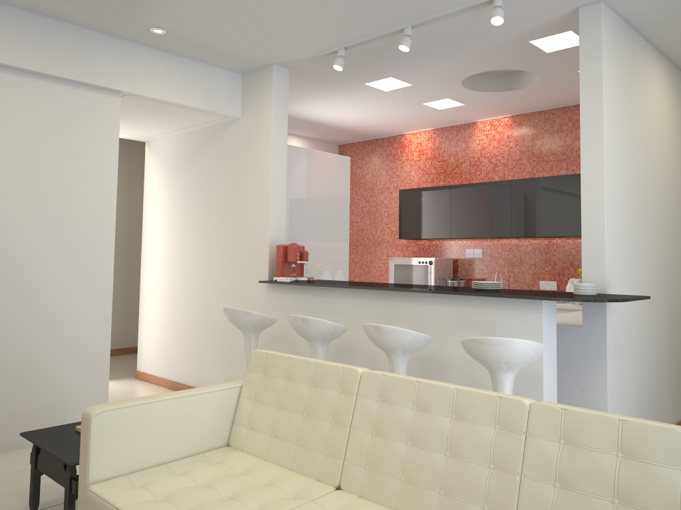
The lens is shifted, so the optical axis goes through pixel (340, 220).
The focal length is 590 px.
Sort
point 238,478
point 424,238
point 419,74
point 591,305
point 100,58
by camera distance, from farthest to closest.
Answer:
1. point 424,238
2. point 419,74
3. point 100,58
4. point 591,305
5. point 238,478

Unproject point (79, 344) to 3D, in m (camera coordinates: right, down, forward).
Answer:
(-2.03, 0.97, 4.59)

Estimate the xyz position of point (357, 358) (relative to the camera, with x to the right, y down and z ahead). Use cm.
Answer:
(13, 105, 448)

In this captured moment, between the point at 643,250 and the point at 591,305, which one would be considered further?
the point at 643,250

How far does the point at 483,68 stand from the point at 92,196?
3596 millimetres

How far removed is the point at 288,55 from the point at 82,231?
2.27 m

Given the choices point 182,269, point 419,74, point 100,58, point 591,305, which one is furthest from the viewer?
point 182,269

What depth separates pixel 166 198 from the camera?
258 inches

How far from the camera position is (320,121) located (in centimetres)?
766

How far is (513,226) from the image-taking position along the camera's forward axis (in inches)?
262

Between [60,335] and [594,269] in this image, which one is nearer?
[594,269]

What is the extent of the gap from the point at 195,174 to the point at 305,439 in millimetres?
4055

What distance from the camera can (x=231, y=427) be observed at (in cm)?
303

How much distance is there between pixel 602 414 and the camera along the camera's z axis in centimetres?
189

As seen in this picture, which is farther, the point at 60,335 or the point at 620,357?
the point at 60,335

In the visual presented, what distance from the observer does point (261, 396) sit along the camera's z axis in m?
2.96

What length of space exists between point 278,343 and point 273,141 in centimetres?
181

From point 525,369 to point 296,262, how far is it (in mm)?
2195

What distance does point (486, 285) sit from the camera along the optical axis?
161 inches

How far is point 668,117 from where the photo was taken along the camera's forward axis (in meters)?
5.05

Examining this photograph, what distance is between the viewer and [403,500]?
2245 mm

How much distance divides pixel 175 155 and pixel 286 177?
5.10 feet

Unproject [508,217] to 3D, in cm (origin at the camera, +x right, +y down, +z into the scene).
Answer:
(191, -3, 669)
